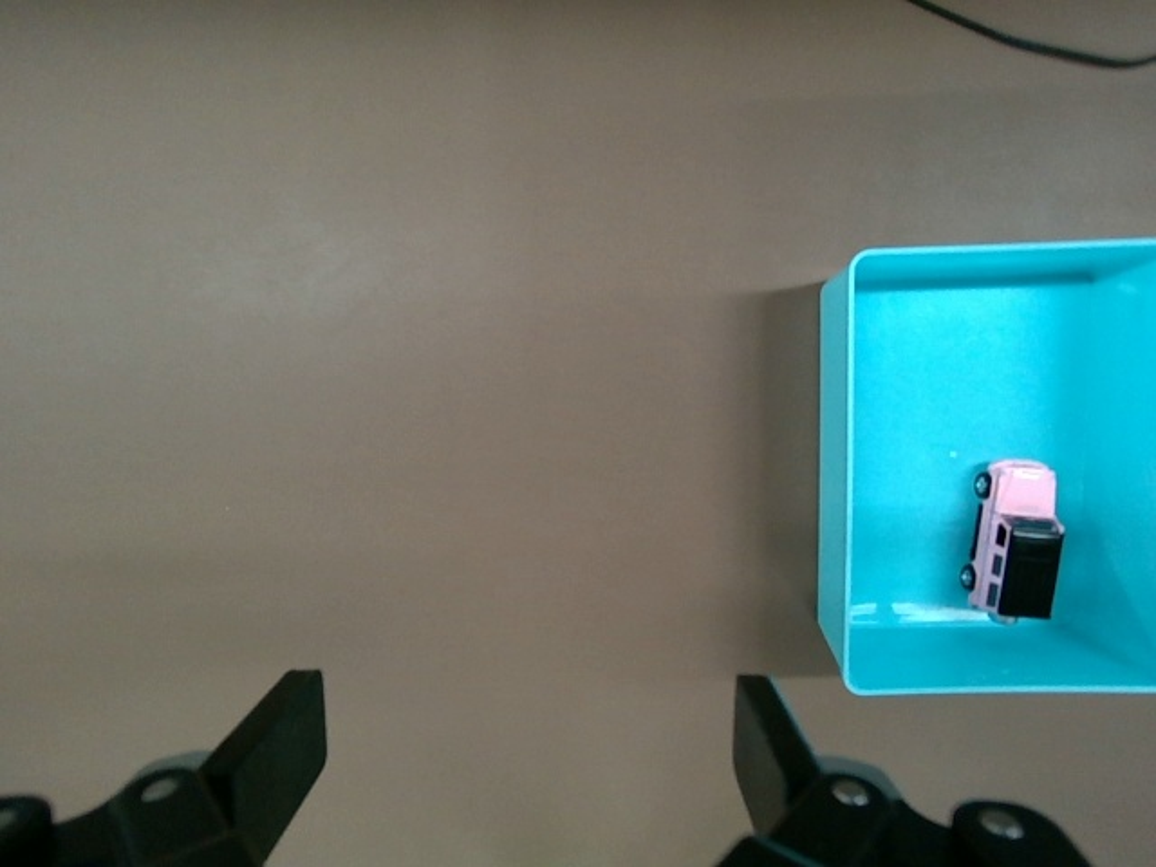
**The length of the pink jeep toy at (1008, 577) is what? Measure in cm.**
13.1 cm

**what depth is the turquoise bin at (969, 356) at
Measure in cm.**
57.9 cm

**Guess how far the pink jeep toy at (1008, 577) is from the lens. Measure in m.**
0.556 m

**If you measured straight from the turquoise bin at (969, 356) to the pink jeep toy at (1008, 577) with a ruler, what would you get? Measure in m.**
0.182 m

